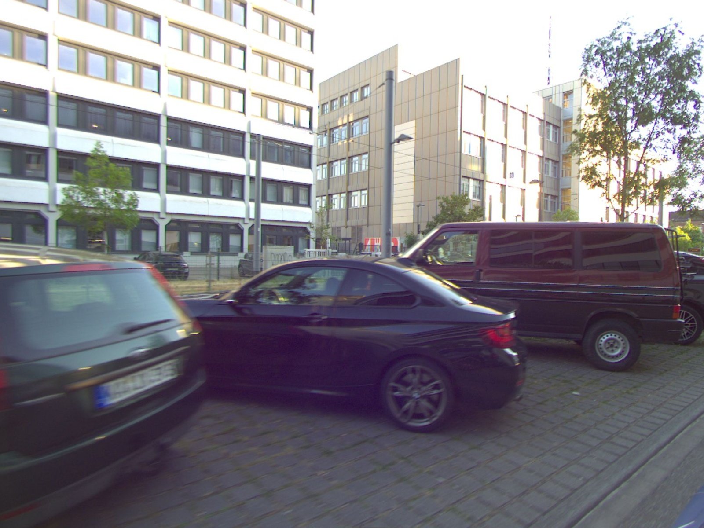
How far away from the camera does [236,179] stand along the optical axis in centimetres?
3369

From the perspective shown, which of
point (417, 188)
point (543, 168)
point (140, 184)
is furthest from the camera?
point (543, 168)

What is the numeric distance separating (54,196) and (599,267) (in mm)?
29521

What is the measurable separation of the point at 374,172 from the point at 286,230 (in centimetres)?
2271

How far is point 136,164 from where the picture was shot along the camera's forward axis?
29278 millimetres

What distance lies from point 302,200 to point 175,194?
1042cm

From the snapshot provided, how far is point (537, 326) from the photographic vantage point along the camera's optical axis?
5.94m

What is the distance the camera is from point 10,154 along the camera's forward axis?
25.5m

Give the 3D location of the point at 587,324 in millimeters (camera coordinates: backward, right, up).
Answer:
(-5744, 3177, -780)

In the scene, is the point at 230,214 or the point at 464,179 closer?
the point at 230,214

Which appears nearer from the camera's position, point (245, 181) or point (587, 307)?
point (587, 307)

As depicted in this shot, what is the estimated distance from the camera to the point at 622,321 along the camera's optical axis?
5637mm

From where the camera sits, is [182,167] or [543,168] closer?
[182,167]

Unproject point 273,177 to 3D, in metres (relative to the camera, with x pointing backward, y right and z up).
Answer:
(-35.01, -6.24, 6.59)

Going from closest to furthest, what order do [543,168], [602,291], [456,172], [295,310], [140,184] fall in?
1. [295,310]
2. [602,291]
3. [140,184]
4. [456,172]
5. [543,168]

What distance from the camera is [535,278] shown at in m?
5.97

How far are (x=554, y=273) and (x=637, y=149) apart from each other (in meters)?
6.87

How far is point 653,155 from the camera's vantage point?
394 inches

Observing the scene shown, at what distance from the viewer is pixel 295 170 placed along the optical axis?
36.0 metres

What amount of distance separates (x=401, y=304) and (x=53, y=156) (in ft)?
96.4

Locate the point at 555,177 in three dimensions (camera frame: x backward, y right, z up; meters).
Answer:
(-57.92, 27.67, 11.27)

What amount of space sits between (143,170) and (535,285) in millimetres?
29656

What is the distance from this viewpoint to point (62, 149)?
2658 centimetres
